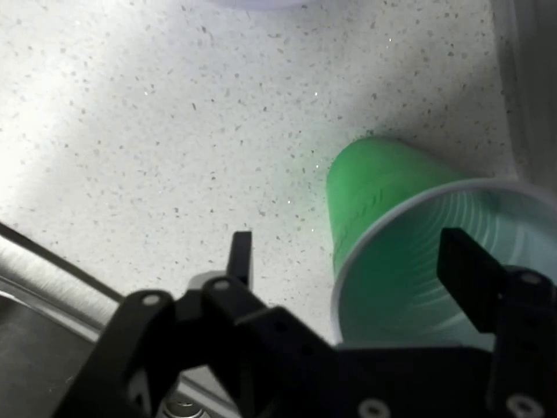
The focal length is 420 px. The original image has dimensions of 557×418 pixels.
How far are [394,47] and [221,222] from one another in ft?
0.462

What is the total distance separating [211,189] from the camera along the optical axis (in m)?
0.255

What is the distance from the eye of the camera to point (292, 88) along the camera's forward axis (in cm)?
23.3

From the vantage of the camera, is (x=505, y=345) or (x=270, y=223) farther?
(x=270, y=223)

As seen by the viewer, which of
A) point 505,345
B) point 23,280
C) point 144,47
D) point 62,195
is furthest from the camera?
point 23,280

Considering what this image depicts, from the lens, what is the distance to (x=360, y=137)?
0.810ft

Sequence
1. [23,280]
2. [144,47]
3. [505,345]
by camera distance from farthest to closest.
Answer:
[23,280] → [144,47] → [505,345]

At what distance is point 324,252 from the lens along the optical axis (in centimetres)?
27.7

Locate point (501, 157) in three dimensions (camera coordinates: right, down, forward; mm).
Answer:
(133, -31, 257)

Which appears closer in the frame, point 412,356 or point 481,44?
point 412,356

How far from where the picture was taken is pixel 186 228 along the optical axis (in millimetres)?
265

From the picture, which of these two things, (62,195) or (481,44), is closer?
(481,44)

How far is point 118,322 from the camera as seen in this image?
10.2 centimetres

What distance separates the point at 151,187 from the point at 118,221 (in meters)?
0.032

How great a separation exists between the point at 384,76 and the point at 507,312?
167 mm

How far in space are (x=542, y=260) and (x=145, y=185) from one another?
20.5 cm

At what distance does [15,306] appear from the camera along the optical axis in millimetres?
318

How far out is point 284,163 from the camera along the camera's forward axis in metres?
0.251

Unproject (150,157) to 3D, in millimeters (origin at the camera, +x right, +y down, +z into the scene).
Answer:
(-75, -30, 244)

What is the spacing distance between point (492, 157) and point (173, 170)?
19.1 cm

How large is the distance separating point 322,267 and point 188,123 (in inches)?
4.98

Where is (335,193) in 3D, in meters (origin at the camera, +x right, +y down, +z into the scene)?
(0.028, -0.008, 0.214)

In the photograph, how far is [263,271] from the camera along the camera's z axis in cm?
28.1
